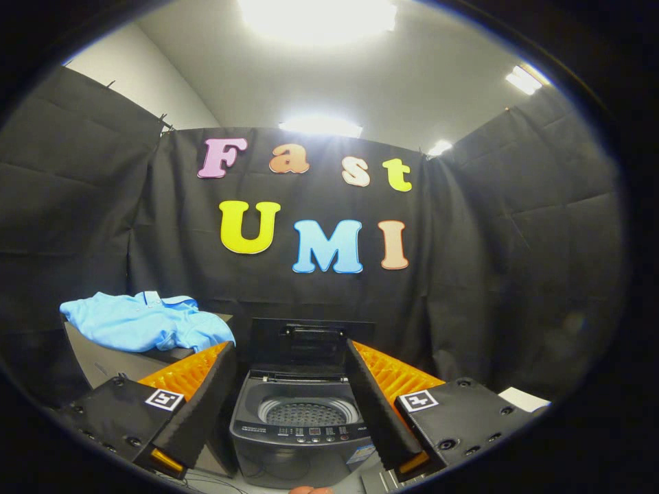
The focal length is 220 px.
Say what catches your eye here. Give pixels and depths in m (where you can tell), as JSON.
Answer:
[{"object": "perforated drum", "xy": [307, 413], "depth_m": 0.514}, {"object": "crumpled light blue shirt", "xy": [143, 321], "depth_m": 0.296}, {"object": "dark box", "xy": [107, 362]}, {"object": "white sheet", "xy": [524, 398]}]

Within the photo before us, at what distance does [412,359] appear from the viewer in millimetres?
1123

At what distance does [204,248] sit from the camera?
1010 mm

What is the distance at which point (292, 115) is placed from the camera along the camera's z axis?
249.5 cm

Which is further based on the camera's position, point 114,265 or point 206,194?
point 206,194

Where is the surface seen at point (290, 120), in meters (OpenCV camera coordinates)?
(-0.456, -1.973, 2.553)

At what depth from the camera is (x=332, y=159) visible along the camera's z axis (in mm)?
1273

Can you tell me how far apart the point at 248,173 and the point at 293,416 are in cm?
132.8

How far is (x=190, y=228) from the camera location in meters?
0.984

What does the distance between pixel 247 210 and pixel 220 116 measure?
251.2 cm

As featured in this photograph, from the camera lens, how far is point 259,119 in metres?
2.548

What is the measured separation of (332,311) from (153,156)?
1448 millimetres

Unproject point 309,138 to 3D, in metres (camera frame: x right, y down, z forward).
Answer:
(-0.104, -0.803, 1.286)

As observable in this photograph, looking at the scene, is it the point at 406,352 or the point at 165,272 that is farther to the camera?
the point at 406,352

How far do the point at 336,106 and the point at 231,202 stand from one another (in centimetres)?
220.8

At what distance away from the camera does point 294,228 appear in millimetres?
1155

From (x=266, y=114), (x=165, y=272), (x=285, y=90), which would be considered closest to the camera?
(x=165, y=272)

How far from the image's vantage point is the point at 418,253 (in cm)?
123.6
